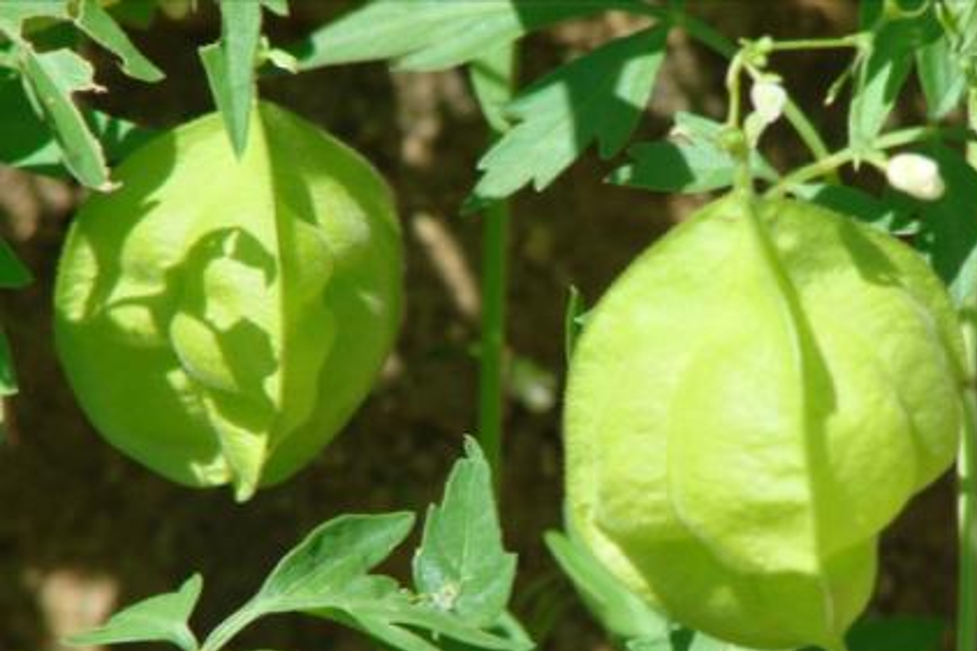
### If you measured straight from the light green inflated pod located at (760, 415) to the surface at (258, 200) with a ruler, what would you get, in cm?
5 cm

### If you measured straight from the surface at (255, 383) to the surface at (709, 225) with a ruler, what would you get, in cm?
4 cm

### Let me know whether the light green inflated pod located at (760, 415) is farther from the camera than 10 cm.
yes

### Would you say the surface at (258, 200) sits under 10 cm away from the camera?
no

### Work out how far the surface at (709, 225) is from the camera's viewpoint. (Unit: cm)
25 cm

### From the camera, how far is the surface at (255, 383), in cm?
27 cm

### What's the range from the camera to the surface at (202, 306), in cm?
27 cm

